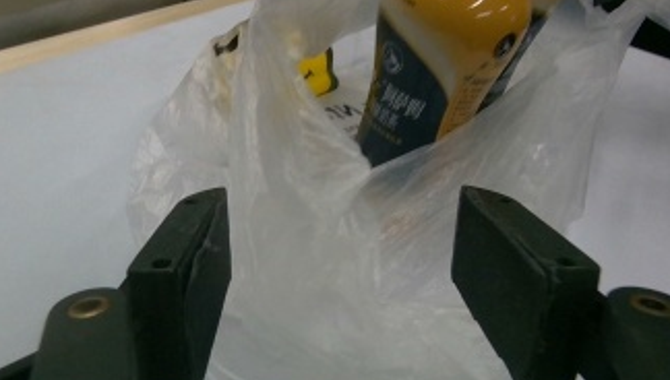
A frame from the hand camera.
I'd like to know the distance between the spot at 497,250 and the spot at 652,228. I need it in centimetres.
Best guess: 27.5 centimetres.
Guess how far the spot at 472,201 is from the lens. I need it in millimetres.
The camera is 98 millimetres from the spot at 472,201.
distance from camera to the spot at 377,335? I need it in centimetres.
19.2 centimetres, roughly.
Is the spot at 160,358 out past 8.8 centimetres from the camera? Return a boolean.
false
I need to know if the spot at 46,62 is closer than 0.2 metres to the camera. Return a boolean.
false
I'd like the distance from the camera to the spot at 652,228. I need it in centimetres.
About 30.1 centimetres from the camera.
